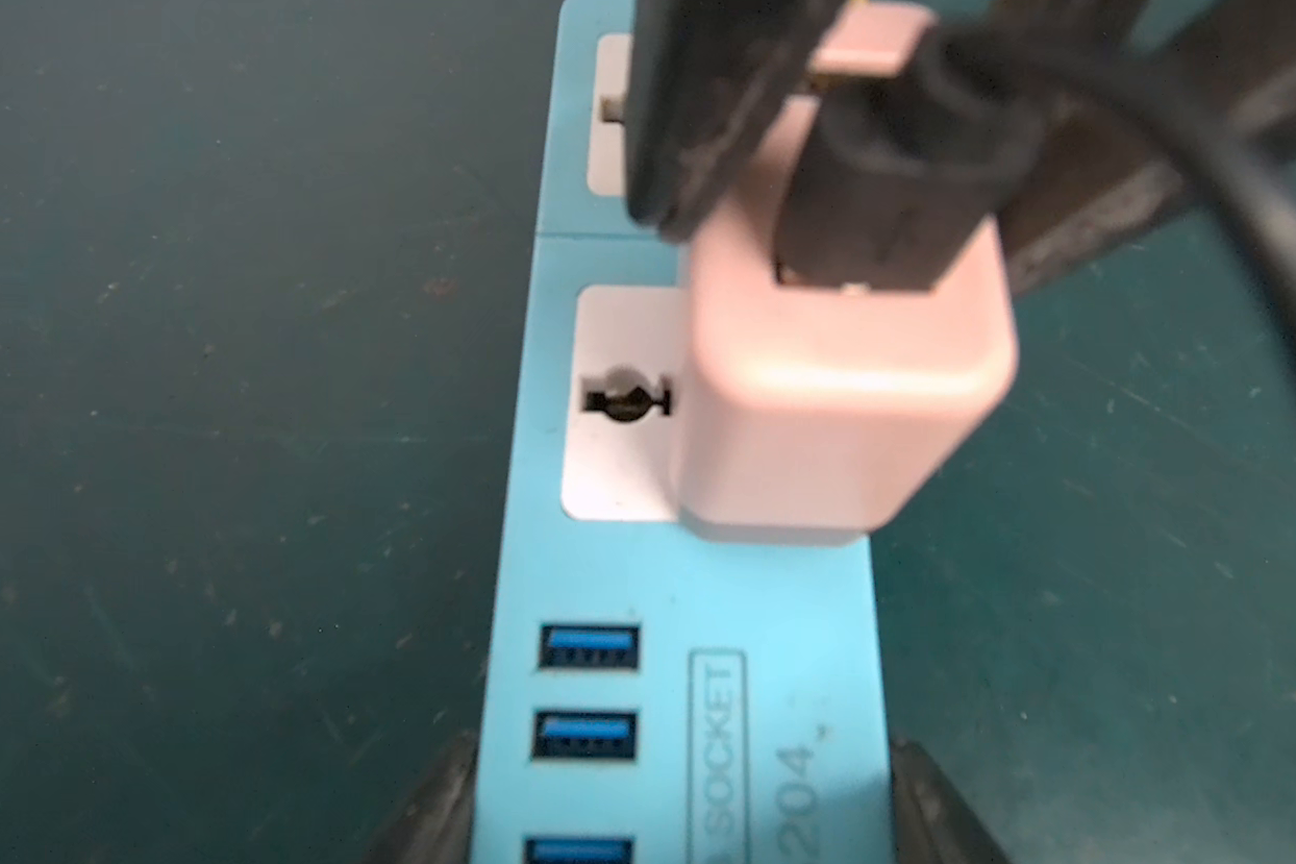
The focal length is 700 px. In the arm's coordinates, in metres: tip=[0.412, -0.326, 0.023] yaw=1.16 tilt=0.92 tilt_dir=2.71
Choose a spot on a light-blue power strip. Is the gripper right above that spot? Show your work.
Light-blue power strip: at (670, 753)
Spot straight below the gripper: (687, 784)
Gap right in the image ≈ -0.003 m
Gap up in the image ≈ 0.003 m
Image right, in the arm's axes = (cos(yaw), sin(yaw)) = (cos(1.16), sin(1.16)) = (0.399, 0.917)
Image up, in the arm's axes = (-sin(yaw), cos(yaw)) = (-0.917, 0.399)
Move = gap right × image right + gap up × image up = -0.003 × (0.399, 0.917) + 0.003 × (-0.917, 0.399) = (-0.004, -0.002) m
Target = tip + move = (0.412, -0.326) + (-0.004, -0.002) = (0.408, -0.328) m
Distance to move = √((-0.004)² + (-0.002)²) = 0.004 m
Lined up (within 0.02 m)? 0.004 < 0.02, so yes
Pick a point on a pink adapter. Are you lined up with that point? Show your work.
Pink adapter: at (843, 385)
Spot straight below the gripper: (687, 784)
Gap right in the image ≈ 0.013 m
Gap up in the image ≈ 0.031 m
Image right, in the arm's axes = (cos(yaw), sin(yaw)) = (cos(1.16), sin(1.16)) = (0.399, 0.917)
Image up, in the arm's axes = (-sin(yaw), cos(yaw)) = (-0.917, 0.399)
Move = gap right × image right + gap up × image up = 0.013 × (0.399, 0.917) + 0.031 × (-0.917, 0.399) = (-0.023, 0.024) m
Target = tip + move = (0.412, -0.326) + (-0.023, 0.024) = (0.389, -0.302) m
Distance to move = √((-0.023)² + 0.024²) = 0.033 m
Lined up (within 0.02 m)? 0.033 ≥ 0.02, so no
